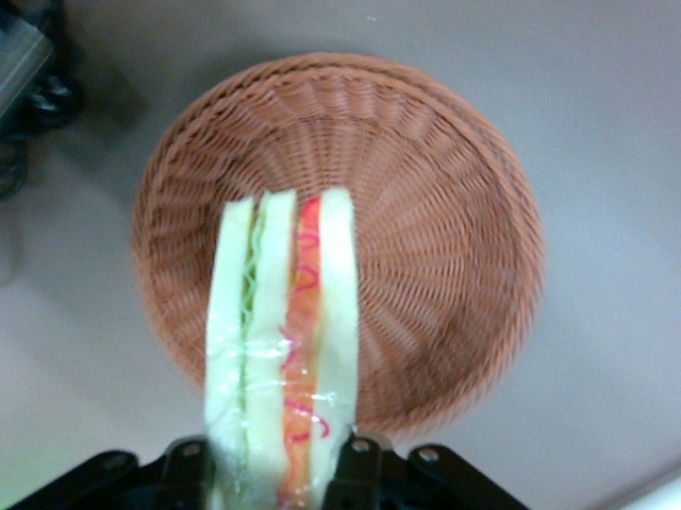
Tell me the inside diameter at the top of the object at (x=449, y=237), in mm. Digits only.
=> 265
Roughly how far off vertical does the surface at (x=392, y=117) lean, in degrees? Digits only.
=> 47
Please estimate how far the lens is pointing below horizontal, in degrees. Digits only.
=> 73
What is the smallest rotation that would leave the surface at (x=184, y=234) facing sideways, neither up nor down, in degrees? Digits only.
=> 34
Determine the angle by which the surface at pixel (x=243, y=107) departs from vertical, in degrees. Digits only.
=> 33
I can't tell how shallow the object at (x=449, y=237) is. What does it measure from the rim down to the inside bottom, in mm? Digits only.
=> 48
